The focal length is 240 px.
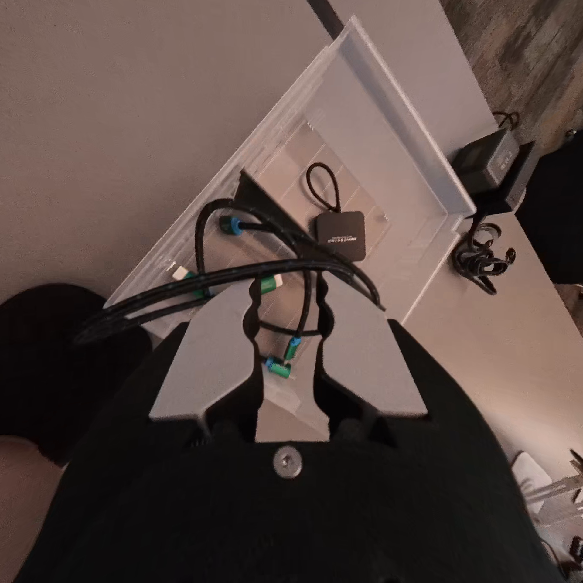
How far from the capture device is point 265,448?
0.172 ft

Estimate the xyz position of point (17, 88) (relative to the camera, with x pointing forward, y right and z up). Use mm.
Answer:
(199, -223, 165)

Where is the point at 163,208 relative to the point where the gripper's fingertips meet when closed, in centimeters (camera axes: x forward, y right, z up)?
(10.2, -12.8, 7.6)

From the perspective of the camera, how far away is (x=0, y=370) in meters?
0.201

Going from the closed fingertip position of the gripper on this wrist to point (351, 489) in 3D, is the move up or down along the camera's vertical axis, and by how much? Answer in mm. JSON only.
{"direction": "down", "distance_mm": 45}

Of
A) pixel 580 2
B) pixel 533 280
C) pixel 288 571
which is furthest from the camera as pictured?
pixel 580 2

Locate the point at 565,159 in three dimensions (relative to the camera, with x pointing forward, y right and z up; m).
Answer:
(0.488, 0.546, 0.264)

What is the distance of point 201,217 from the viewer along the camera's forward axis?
18.1cm

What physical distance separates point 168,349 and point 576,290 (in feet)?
9.603

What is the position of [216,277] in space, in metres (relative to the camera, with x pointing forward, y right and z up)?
(0.116, -0.036, 0.007)

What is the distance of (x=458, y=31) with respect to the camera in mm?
1247

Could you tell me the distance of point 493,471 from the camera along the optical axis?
0.052 m

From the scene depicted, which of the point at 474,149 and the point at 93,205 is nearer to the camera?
the point at 93,205

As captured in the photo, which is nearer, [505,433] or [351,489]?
[351,489]

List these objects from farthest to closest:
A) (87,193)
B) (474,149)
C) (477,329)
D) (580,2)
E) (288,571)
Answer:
(580,2)
(477,329)
(474,149)
(87,193)
(288,571)

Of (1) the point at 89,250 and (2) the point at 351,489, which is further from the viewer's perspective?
(1) the point at 89,250

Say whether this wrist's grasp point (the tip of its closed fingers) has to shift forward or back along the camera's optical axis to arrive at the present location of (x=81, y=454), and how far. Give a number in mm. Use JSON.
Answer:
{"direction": "back", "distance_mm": 89}

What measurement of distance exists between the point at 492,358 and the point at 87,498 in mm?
669

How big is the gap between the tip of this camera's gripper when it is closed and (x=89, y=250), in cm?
20.8

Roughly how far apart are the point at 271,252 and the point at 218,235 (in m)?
0.062

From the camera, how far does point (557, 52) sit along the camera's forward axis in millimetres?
1545

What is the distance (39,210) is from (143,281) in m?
0.133

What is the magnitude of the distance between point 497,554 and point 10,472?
36.1 centimetres

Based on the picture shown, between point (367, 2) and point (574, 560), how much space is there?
153.0 cm

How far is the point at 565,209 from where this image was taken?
560 millimetres

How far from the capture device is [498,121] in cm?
142.6

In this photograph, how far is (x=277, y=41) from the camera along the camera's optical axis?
0.878ft
